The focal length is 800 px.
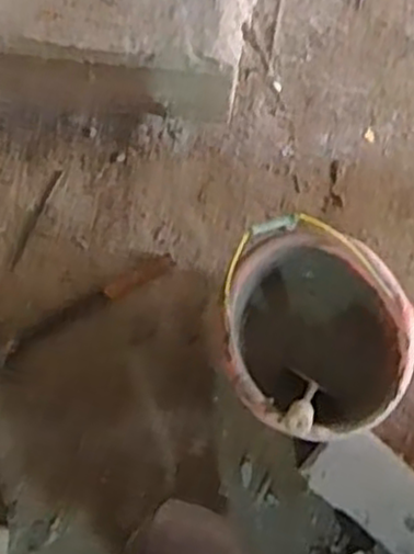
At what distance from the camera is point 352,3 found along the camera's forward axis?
1533mm

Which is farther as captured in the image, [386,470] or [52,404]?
[52,404]

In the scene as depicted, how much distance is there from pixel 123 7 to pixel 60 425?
0.69 meters

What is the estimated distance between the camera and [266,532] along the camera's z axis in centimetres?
130.6

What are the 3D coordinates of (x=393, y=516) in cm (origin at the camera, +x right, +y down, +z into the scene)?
(27.0, 34.2, 121.5)

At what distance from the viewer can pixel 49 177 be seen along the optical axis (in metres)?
1.42

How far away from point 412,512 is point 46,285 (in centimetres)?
67.7

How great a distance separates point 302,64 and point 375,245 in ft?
1.23

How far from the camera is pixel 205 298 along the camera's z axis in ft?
4.59

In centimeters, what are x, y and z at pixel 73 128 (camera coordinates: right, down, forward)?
(-24.3, -27.0, 143.4)

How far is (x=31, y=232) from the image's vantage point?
1407 mm

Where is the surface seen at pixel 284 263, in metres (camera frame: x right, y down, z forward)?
(0.119, -0.022, 1.240)

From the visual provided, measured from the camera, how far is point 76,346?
4.480 feet

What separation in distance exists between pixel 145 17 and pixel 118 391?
0.62 m

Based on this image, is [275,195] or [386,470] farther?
[275,195]

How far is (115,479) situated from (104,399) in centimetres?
12.5

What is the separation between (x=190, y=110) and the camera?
1.46 metres

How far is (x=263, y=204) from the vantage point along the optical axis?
1.44 metres

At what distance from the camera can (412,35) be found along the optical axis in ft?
5.02

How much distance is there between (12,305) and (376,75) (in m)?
0.80
